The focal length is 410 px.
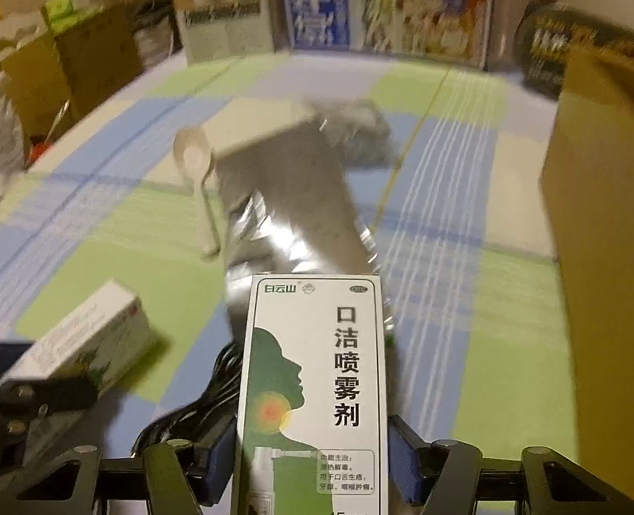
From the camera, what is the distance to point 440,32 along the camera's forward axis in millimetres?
478

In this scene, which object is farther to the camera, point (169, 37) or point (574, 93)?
point (169, 37)

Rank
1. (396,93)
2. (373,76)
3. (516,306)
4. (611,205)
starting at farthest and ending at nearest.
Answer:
(373,76)
(396,93)
(516,306)
(611,205)

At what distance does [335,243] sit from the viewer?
0.218 meters

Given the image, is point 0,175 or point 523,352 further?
point 0,175

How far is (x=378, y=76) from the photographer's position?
1.580 ft

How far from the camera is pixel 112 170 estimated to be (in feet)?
1.238

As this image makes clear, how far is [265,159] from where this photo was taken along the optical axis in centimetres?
27.2

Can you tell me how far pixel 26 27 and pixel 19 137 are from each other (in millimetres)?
560

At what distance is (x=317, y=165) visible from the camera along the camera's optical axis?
262mm

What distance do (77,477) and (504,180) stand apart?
1.125ft

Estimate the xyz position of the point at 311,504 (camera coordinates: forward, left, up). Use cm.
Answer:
(11.2, 0.2, -7.4)

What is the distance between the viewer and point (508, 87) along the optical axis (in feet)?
1.512

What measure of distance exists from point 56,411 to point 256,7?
0.557m

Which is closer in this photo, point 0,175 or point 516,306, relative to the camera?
point 516,306

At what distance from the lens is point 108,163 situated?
15.27 inches

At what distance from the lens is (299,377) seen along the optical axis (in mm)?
136

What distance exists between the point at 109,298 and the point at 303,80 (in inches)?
14.82

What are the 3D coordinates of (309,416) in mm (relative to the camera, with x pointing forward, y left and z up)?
(128, 2, -51)

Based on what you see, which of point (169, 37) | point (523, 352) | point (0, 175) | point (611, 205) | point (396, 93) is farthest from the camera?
point (169, 37)

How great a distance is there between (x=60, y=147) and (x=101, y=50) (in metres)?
0.848

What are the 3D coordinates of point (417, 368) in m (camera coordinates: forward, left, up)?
(0.207, -0.052, -0.056)

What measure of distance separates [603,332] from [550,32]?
1.364 ft
